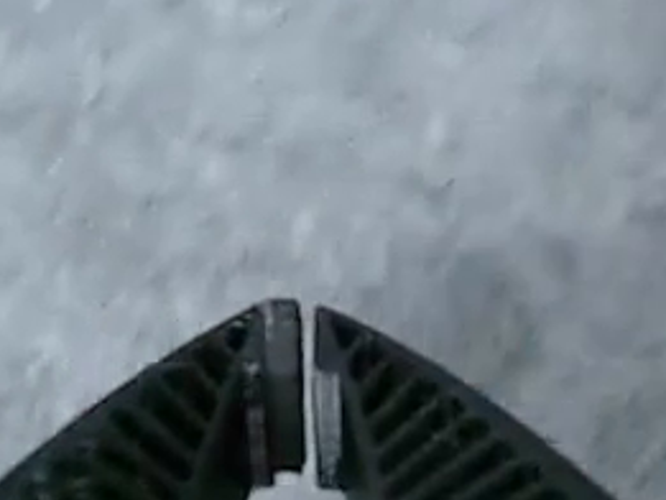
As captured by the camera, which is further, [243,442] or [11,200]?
[11,200]

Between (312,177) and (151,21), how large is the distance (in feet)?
0.122

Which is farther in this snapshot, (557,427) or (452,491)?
(557,427)

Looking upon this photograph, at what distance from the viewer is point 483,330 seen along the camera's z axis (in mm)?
192

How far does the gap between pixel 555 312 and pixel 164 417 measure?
9.8 centimetres

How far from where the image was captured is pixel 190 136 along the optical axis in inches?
7.46

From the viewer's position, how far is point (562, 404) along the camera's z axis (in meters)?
0.193

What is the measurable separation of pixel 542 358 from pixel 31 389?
0.268ft

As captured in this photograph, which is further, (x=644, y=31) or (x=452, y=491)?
(x=644, y=31)

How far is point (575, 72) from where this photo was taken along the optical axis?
7.81 inches

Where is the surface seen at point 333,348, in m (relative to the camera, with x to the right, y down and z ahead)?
(0.000, 0.010, 0.117)

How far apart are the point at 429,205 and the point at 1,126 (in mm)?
71

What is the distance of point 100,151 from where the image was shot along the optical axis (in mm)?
188

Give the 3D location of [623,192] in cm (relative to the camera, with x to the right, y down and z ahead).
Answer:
(5.0, -1.0, 19.8)

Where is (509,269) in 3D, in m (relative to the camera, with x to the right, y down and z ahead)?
(0.029, 0.003, 0.194)

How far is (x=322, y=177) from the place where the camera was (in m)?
0.192

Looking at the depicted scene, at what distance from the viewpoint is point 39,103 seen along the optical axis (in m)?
0.187

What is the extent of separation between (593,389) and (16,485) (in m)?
0.117

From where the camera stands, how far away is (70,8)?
0.620 ft

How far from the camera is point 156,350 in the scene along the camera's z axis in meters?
0.186

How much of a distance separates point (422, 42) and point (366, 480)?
0.358ft
